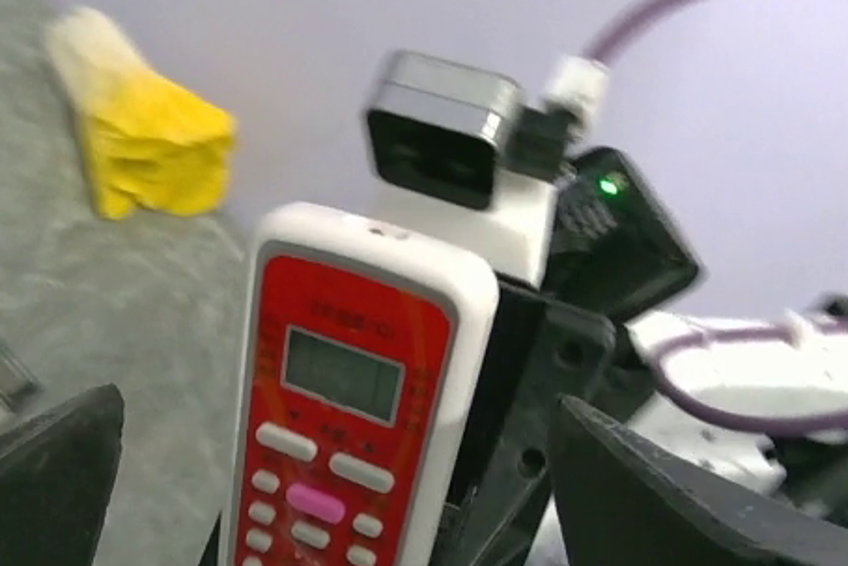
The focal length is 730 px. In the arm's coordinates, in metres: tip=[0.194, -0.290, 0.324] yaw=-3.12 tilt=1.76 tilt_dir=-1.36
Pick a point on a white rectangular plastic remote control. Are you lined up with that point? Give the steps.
White rectangular plastic remote control: at (368, 316)
Going straight down, the gripper lands at: (334, 409)
Error right in the image ≈ -0.007 m (measured in the arm's xy plane; from this camera angle, the point appears right of the landing spot)
Error up in the image ≈ 0.009 m
Image right, in the arm's axes = (cos(yaw), sin(yaw)) = (cos(-3.12), sin(-3.12)) = (-1.000, -0.022)
Image up, in the arm's axes = (-sin(yaw), cos(yaw)) = (0.022, -1.000)
Move = error right × image right + error up × image up = -0.007 × (-1.000, -0.022) + 0.009 × (0.022, -1.000) = (0.007, -0.009) m
Target = tip + move = (0.194, -0.290) + (0.007, -0.009) = (0.201, -0.299) m
Distance to move = √(0.007² + (-0.009)²) = 0.011 m
Lined up (within 0.02 m)? 0.011 < 0.02, so yes
